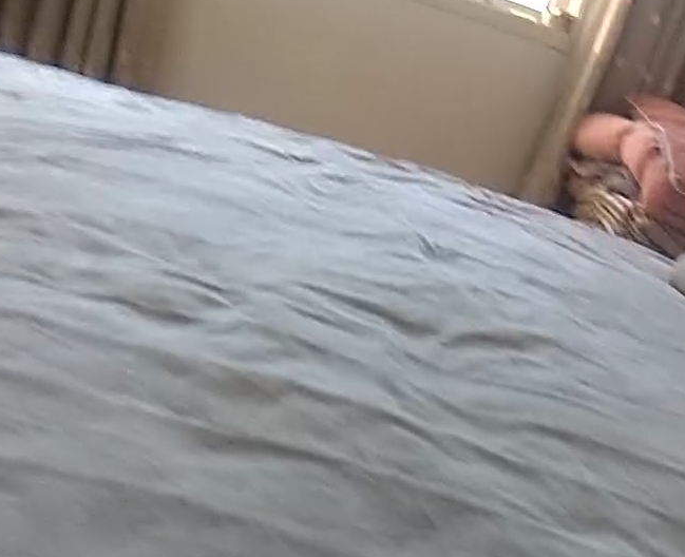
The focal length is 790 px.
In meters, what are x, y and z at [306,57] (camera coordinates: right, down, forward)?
(-0.096, -0.700, 2.415)

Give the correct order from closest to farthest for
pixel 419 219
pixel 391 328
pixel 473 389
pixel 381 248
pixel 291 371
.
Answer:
pixel 291 371
pixel 473 389
pixel 391 328
pixel 381 248
pixel 419 219

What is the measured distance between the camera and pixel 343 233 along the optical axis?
74.9cm

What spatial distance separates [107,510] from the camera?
0.243 metres

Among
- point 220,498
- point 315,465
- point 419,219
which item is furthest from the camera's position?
point 419,219

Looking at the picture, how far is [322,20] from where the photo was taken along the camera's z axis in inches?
94.08

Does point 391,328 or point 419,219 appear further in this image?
point 419,219

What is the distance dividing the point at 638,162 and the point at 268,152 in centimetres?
114.2

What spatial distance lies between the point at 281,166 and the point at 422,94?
1477 mm

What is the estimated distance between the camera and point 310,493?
29.3cm

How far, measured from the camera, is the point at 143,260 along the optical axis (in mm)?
503

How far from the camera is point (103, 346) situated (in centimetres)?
36.2

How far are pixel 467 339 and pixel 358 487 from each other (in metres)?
0.258

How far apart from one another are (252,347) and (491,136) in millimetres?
2155

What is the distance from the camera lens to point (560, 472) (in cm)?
38.7

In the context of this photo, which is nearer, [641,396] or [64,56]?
[641,396]

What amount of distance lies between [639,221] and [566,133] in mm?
541

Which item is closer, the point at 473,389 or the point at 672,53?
the point at 473,389

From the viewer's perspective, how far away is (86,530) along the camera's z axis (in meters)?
0.230

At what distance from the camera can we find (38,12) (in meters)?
2.266

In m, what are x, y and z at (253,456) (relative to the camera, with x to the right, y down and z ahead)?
(-0.035, 0.070, 0.307)

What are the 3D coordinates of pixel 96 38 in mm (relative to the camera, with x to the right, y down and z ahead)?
(-725, -780, 2308)

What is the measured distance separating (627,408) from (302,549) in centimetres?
34.9
